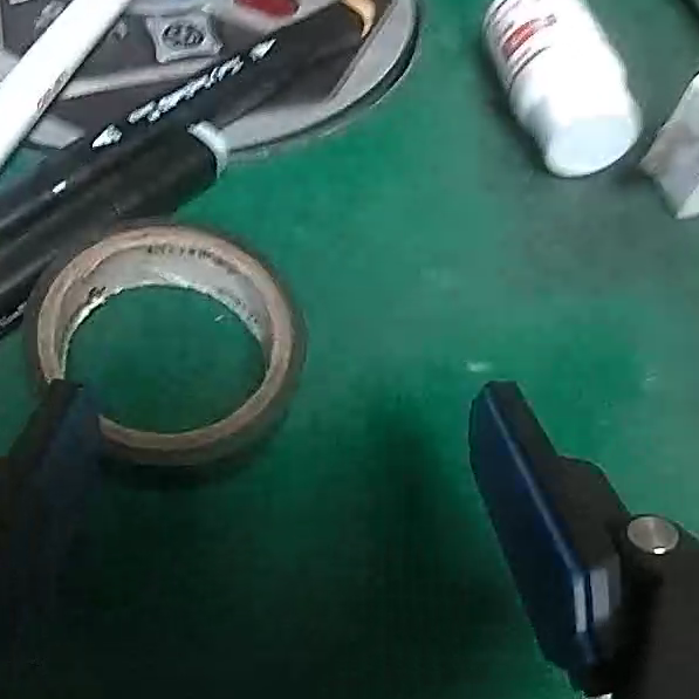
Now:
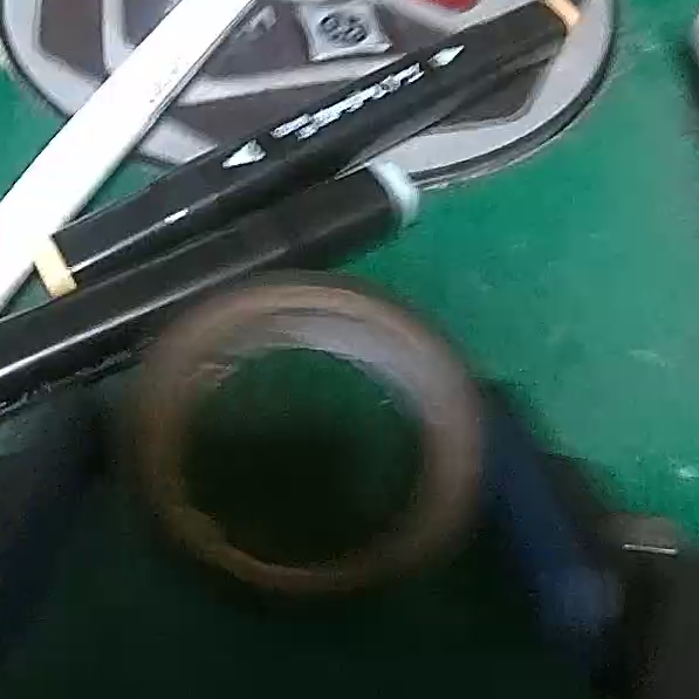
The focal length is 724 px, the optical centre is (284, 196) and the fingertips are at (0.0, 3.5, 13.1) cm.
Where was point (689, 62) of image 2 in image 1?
[481, 52]
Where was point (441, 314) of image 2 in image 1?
[264, 249]
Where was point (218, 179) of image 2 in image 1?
[88, 157]
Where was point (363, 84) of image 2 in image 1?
[197, 76]
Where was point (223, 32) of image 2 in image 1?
[90, 42]
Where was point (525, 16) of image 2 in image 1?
[328, 15]
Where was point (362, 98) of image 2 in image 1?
[196, 87]
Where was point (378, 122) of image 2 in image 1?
[210, 105]
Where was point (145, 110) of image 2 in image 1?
[32, 108]
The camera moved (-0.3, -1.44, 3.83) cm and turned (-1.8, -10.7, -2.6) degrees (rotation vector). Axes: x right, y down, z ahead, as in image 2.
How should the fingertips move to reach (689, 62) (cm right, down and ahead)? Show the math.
Match in image 1: (481, 52)
Lens distortion: too large to triangulate
Depth ≈ 18.7 cm
Right of the camera ≈ 12.0 cm
Down from the camera ≈ -4.0 cm
From the fingertips = (right, down, depth) - fingertips = (12.0, -4.0, 18.7) - (0.0, 3.5, 13.1) = (12.0, -7.5, 5.6) cm
If I closed now, would that point be between the fingertips? no
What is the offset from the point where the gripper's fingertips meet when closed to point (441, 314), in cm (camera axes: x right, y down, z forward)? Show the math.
Match in image 1: (264, 249)
Lens distortion: small
Corrected for the turn = (264, 249) rotated by (1.8, 10.7, 2.6) degrees = (398, 229)
Disparity in y = 229 - 314 = -85 px
Pixels from centre = 229 - 196 = 33 px
Depth = (focal length × move down - pixels from centre × move ahead) / disparity = (724 × (-1.44) - 33 × 3.83) / (-85) = (-1042.56 - 126.39) / (-85) = -1168.95 / (-85) = 13.8 cm
Right of the camera = (x - centre x) × depth / focal length = (441 - 284) × 13.8 / 724 = 3.0 cm
Down from the camera = (y - centre y) × depth / focal length = (314 - 196) × 13.8 / 724 = 2.2 cm
From the fingertips = (right, down, depth) - fingertips = (3.0, 2.2, 13.8) - (0.0, 3.5, 13.1) = (3.0, -1.3, 0.7) cm
If I closed now, would that point be between the fingertips? maybe
